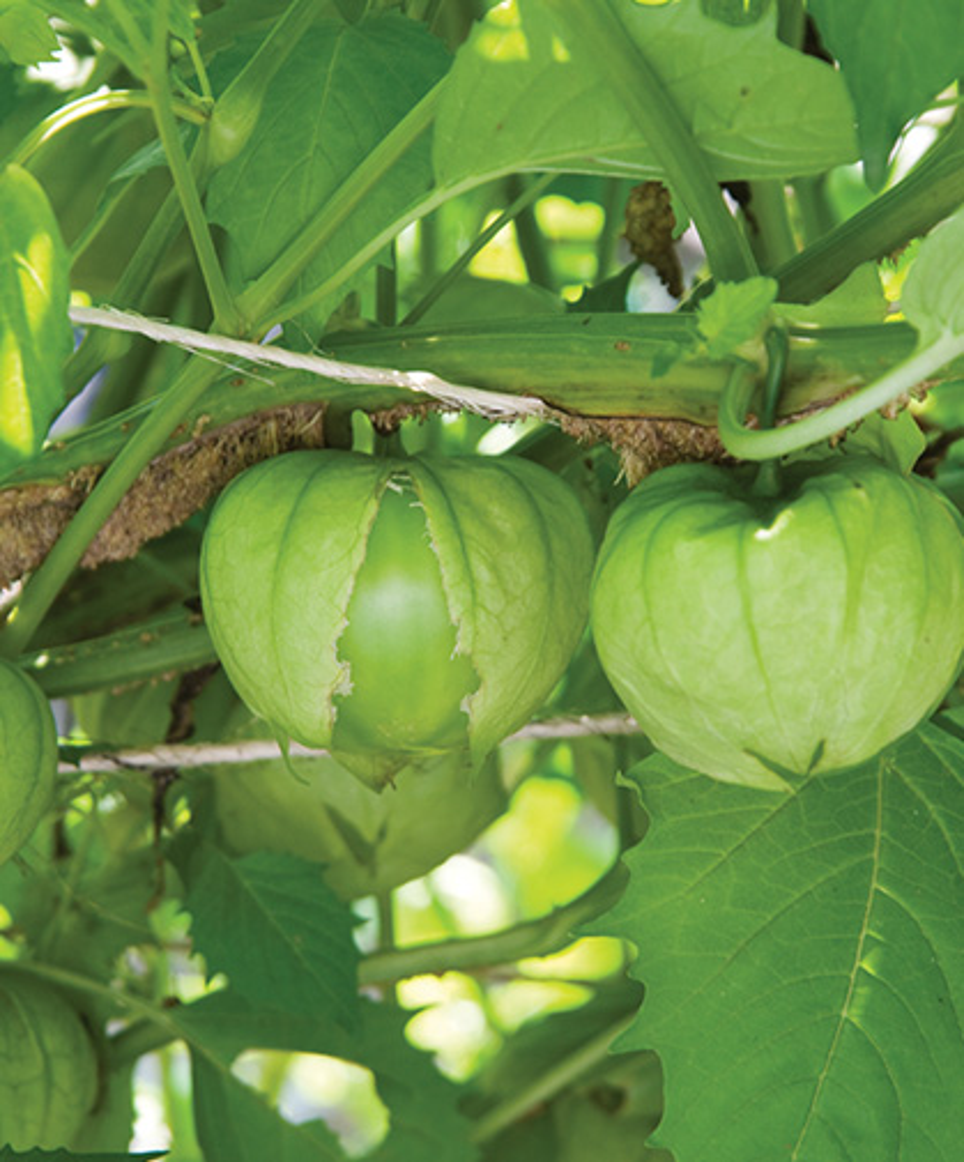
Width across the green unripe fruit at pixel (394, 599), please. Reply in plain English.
Maybe 2 inches.
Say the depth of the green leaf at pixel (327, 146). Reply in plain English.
The depth is 12 inches.
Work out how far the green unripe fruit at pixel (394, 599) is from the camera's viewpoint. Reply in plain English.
I'd say 12 inches.
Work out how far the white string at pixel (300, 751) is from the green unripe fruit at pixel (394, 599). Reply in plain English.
Around 4 inches, point to point.
